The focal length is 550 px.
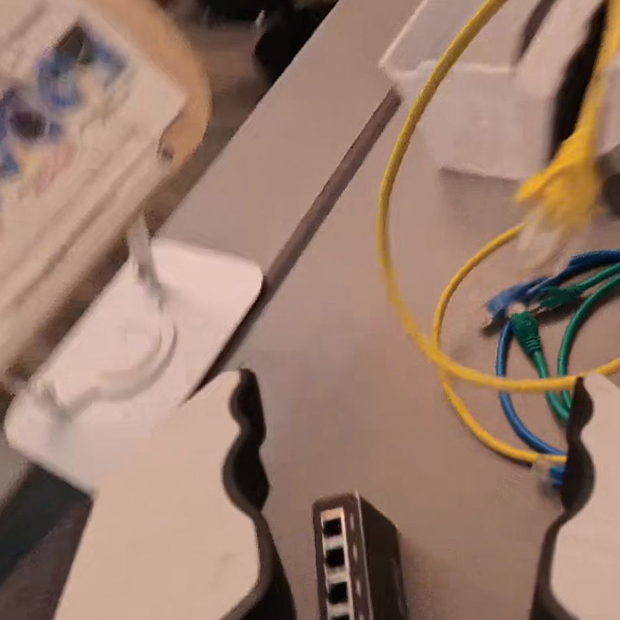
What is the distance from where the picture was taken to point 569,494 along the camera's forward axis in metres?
0.092

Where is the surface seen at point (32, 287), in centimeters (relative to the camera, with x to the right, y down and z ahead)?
(-14.9, -0.6, 35.6)

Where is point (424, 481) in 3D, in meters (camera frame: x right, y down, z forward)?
(0.073, 0.109, 0.325)

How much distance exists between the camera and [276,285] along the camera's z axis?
1.620 ft

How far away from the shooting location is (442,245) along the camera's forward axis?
437 mm

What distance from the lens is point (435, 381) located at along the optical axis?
365 millimetres

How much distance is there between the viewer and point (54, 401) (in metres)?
0.495

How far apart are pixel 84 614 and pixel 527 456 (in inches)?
10.97

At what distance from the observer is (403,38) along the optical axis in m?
0.431

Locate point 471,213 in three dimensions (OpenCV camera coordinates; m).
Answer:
(0.134, -0.074, 0.445)

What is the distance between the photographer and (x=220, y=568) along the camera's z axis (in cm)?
7.5

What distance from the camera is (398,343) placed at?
39.9cm

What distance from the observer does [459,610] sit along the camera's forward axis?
0.884 feet
